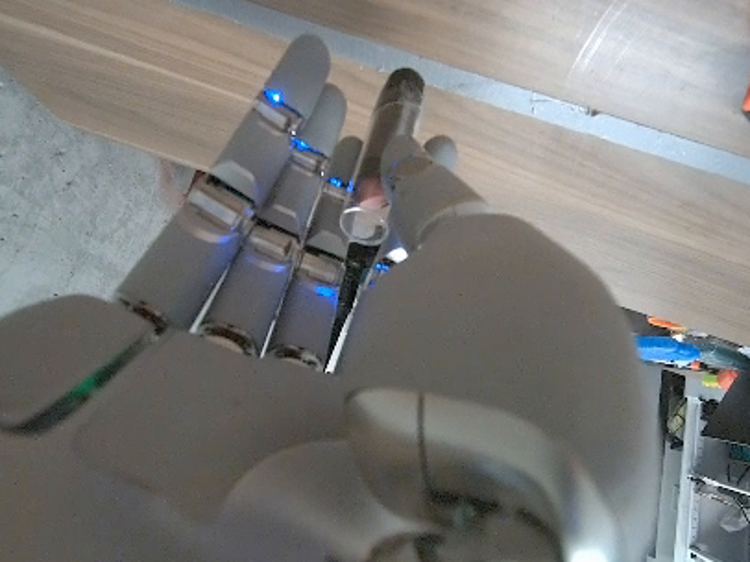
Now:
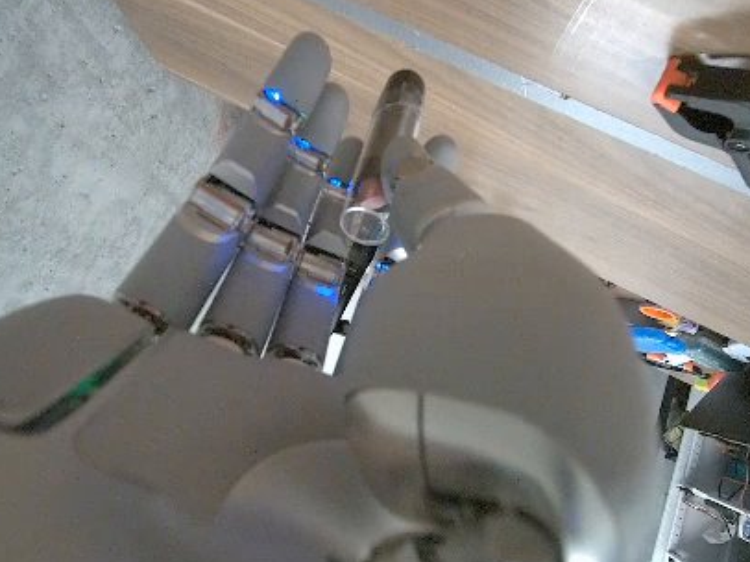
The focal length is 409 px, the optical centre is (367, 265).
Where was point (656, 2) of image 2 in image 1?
out of view
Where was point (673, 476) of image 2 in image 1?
[681, 466]
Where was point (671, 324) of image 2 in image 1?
[678, 330]
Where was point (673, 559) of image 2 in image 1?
[694, 554]
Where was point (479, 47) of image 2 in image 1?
[470, 58]
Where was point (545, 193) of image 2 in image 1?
[557, 226]
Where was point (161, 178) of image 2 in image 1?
[92, 251]
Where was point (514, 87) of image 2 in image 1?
[519, 107]
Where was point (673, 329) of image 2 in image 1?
[679, 334]
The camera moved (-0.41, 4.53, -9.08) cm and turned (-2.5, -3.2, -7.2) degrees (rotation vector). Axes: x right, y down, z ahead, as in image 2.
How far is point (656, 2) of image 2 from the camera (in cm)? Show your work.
Same point in image 1: out of view, so can't triangulate
Estimated depth ≈ 21.2 cm
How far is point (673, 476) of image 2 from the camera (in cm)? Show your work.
Same point in image 1: (681, 466)
Lens distortion: small, but non-square pixels can throw off triangulation
Estimated depth ≈ 204.1 cm
